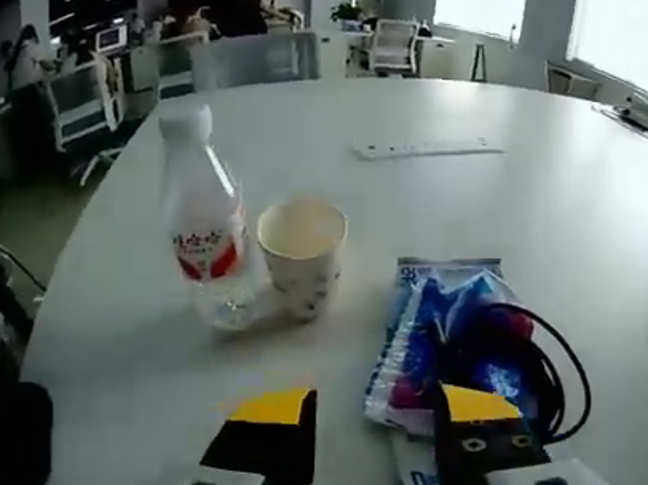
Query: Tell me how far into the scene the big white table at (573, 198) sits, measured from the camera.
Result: 426 mm
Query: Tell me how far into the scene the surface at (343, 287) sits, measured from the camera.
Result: 302 mm
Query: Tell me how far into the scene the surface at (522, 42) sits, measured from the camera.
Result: 2324 mm
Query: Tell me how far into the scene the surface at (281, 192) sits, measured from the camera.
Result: 434 mm
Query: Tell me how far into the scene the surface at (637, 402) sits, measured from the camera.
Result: 169 mm
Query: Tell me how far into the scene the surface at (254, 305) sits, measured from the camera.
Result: 270 mm
